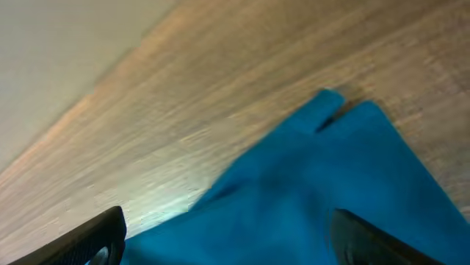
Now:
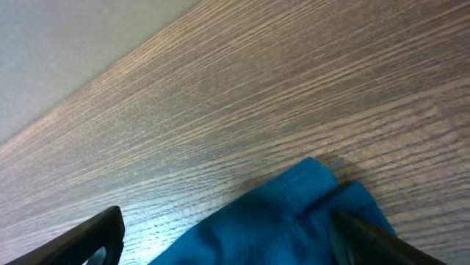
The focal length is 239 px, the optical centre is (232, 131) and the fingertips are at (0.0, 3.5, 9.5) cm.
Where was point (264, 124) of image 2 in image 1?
[280, 75]
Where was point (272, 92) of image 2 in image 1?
[282, 48]
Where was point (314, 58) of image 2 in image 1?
[314, 16]
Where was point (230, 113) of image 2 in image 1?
[248, 72]
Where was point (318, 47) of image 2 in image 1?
[317, 6]
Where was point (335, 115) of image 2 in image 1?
[337, 58]
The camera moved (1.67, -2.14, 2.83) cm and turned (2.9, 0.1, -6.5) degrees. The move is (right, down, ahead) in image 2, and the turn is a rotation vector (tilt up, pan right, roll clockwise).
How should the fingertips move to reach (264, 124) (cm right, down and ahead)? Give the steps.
In image 1: (280, 75)
Lens distortion: small
Corrected for the turn = (280, 75) rotated by (-2.9, -0.1, 6.5) degrees = (284, 93)
Shift in y = 93 - 124 = -31 px
Pixels from centre = 93 - 131 = -38 px
Depth = (focal length * move down - pixels from centre * move ahead) / shift = (239 * (-2.14) - (-38) * 2.83) / (-31) = (-511.46 - (-107.54)) / (-31) = -403.92 / (-31) = 13.0 cm
Right of the camera = (x - centre x) * depth / focal length = (264 - 232) * 13.0 / 239 = 1.7 cm
Down from the camera = (y - centre y) * depth / focal length = (124 - 131) * 13.0 / 239 = -0.4 cm
Offset = (right, down, depth) - fingertips = (1.7, -0.4, 13.0) - (0.0, 3.5, 9.5) = (1.7, -3.9, 3.5) cm
Between the fingers? no
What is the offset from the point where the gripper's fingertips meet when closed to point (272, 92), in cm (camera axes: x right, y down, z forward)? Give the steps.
In image 1: (282, 48)
Lens distortion: small
Corrected for the turn = (282, 48) rotated by (-2.9, -0.1, 6.5) degrees = (289, 67)
Shift in y = 67 - 92 = -25 px
Pixels from centre = 67 - 131 = -64 px
Depth = (focal length * move down - pixels from centre * move ahead) / shift = (239 * (-2.14) - (-64) * 2.83) / (-25) = (-511.46 - (-181.12)) / (-25) = -330.34 / (-25) = 13.2 cm
Right of the camera = (x - centre x) * depth / focal length = (272 - 232) * 13.2 / 239 = 2.2 cm
Down from the camera = (y - centre y) * depth / focal length = (92 - 131) * 13.2 / 239 = -2.2 cm
Offset = (right, down, depth) - fingertips = (2.2, -2.2, 13.2) - (0.0, 3.5, 9.5) = (2.2, -5.7, 3.7) cm
Between the fingers? no
